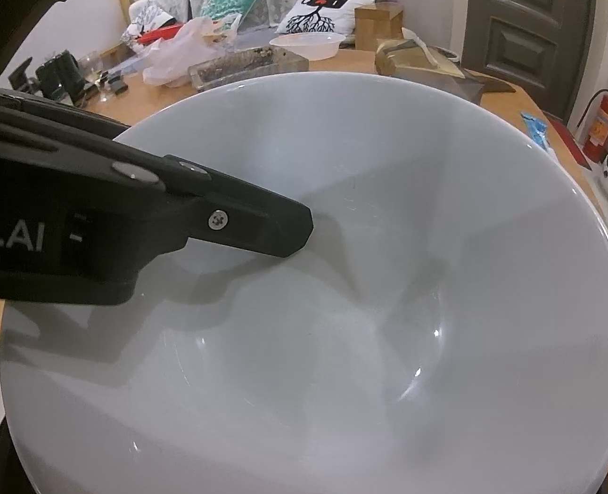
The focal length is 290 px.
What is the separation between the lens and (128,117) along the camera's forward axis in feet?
1.283

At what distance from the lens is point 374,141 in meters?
0.087

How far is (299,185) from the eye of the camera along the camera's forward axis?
0.098 m

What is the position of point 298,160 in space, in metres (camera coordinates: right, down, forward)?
(-0.002, -0.029, 0.094)

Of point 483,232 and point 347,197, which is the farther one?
point 347,197

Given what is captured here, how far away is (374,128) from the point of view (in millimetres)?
85

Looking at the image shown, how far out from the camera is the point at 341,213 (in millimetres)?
104

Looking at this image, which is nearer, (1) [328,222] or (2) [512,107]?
(1) [328,222]

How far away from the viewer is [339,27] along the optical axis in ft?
3.409

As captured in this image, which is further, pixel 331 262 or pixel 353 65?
pixel 353 65

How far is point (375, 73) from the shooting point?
1.285ft

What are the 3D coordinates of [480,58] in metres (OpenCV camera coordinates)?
(1.135, -1.222, 1.309)

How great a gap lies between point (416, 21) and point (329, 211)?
1.755 meters

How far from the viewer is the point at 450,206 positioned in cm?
8.3

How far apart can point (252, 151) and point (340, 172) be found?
0.030 m

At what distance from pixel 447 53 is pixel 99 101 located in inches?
59.25

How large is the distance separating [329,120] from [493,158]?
2.03 inches

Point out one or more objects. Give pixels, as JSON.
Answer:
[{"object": "white bowl", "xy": [349, 335]}]
